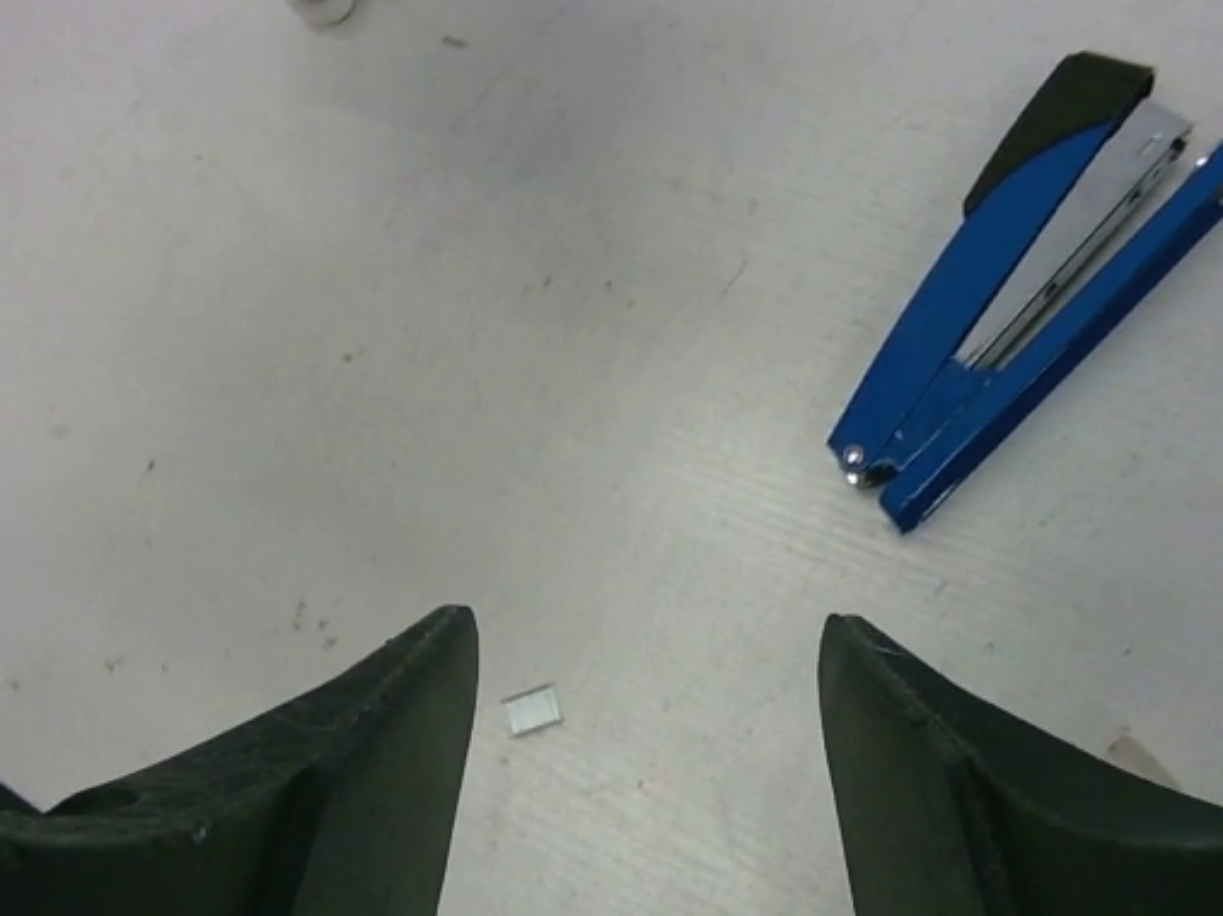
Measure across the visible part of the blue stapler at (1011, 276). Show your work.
True span ≈ 13.7 cm
Edge pixels: (838, 459), (1167, 112)
Span in pixels = √((1167 − 838)² + (459 − 112)²) = 478 px
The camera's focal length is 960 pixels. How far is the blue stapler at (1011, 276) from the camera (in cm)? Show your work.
Depth = focal length × true span ÷ span in pixels = 960 × 13.7 ÷ 478 = 27.5 cm
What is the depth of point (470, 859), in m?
0.320
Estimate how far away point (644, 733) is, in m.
0.310
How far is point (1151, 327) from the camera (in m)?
0.284
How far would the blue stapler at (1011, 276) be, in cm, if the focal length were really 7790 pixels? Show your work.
Depth = focal length × true span ÷ span in pixels = 7790 × 13.7 ÷ 478 = 223.3 cm
